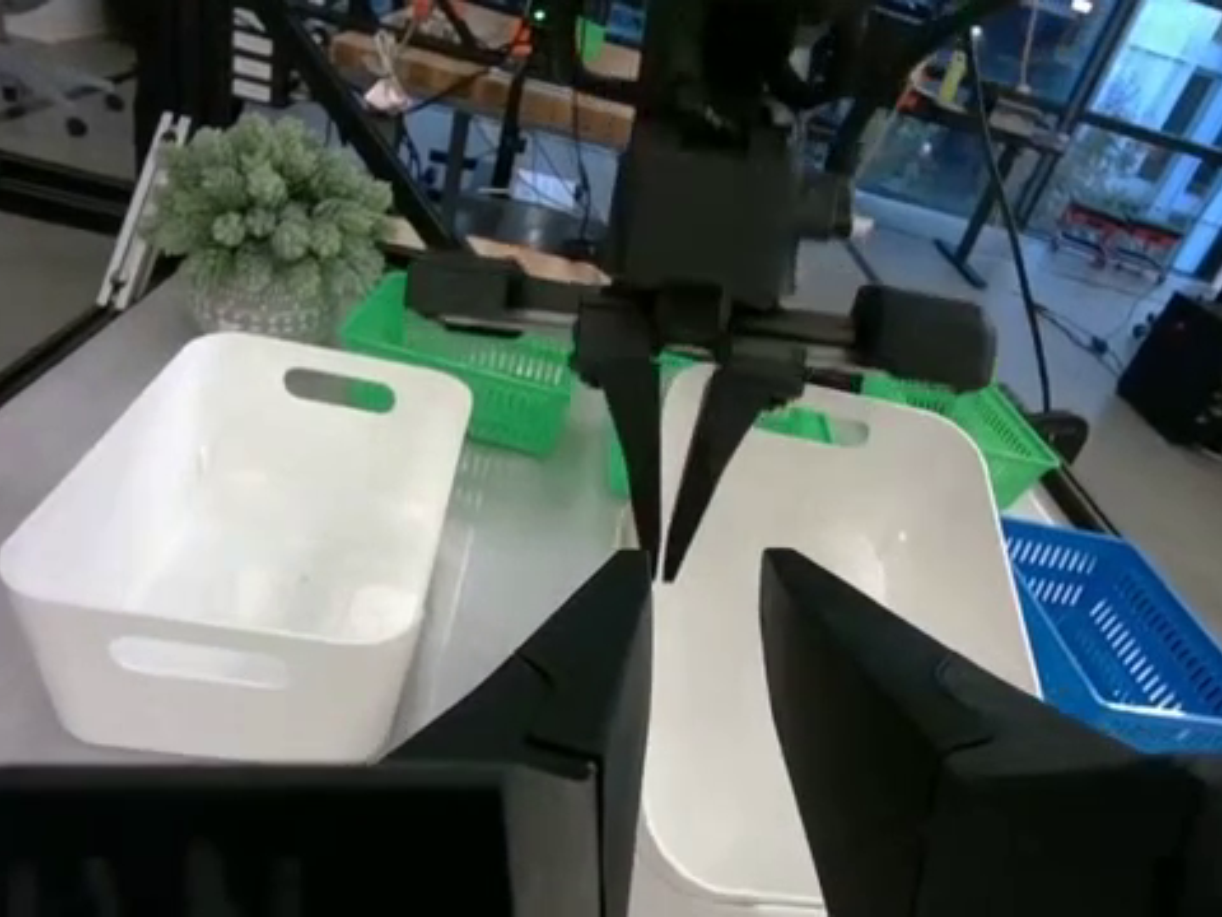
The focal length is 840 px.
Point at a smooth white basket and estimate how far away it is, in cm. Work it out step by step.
Position in the image: (212, 569)
Edges: (38, 507), (424, 593)
Span in pixels = √((424 − 38)² + (593 − 507)²) = 395 px
Actual span ≈ 16.8 cm
Depth = focal length × actual span / span in pixels = 840 × 16.8 / 395 = 35.7 cm
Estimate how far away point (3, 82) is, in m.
2.930
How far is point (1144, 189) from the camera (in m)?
4.397
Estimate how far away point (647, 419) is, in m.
0.261
